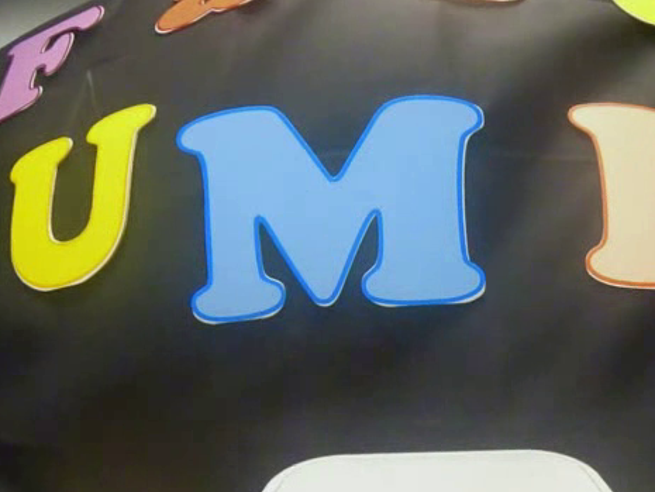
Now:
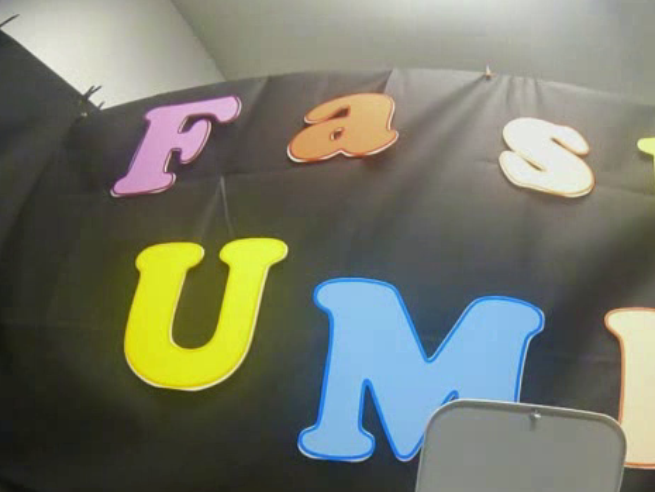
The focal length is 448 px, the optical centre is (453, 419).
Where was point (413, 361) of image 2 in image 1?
[314, 183]
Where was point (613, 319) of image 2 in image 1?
[579, 114]
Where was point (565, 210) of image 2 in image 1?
[496, 13]
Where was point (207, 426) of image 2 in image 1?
[103, 318]
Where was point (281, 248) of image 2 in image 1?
[148, 110]
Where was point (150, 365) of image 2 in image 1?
[36, 271]
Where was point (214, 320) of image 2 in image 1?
[89, 203]
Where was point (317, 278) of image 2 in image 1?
[185, 123]
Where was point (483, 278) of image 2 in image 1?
[396, 83]
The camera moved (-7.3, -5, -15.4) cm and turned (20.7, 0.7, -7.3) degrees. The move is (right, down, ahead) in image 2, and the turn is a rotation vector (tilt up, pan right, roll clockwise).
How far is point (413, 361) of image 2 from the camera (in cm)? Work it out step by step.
Same point in image 1: (314, 183)
Lens distortion: too large to triangulate
Estimated depth ~ 65.6 cm
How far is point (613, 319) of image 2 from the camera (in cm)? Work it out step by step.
Same point in image 1: (579, 114)
Lens distortion: too large to triangulate
Estimated depth ~ 69.5 cm
